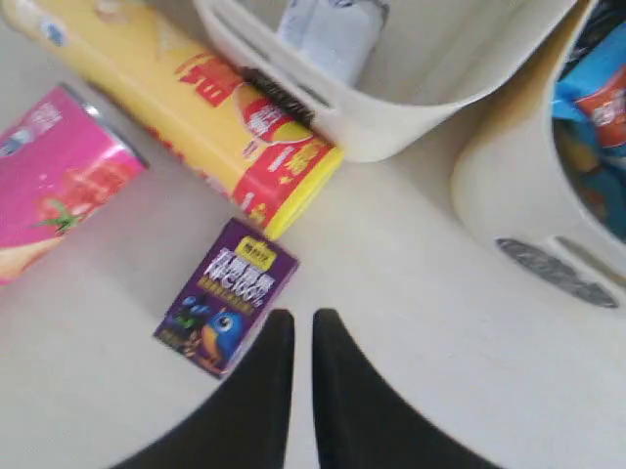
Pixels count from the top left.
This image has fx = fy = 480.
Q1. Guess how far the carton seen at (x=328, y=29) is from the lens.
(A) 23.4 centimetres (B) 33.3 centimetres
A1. A

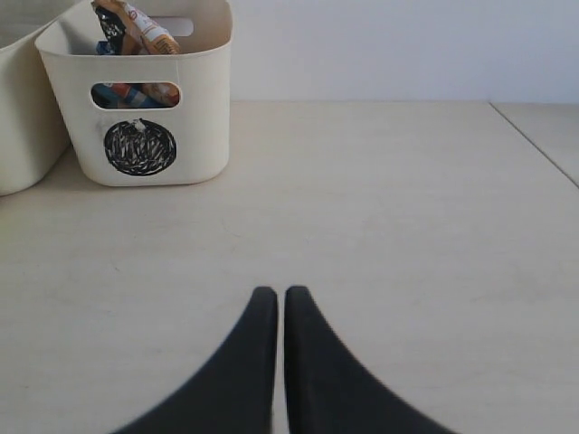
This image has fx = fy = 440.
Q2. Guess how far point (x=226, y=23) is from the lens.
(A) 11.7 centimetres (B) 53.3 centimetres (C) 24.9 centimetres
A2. B

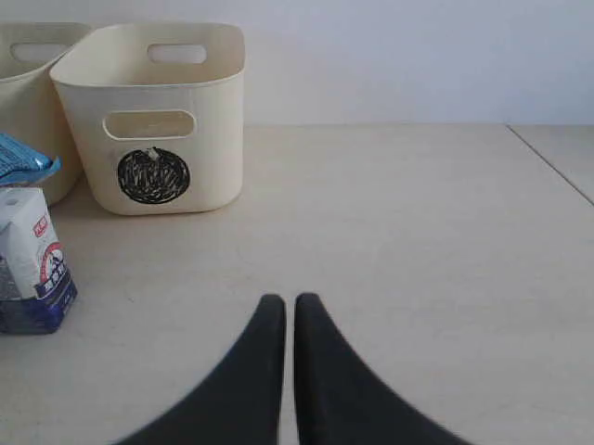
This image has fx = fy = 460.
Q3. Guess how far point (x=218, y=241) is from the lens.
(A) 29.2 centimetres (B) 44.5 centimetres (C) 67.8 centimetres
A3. B

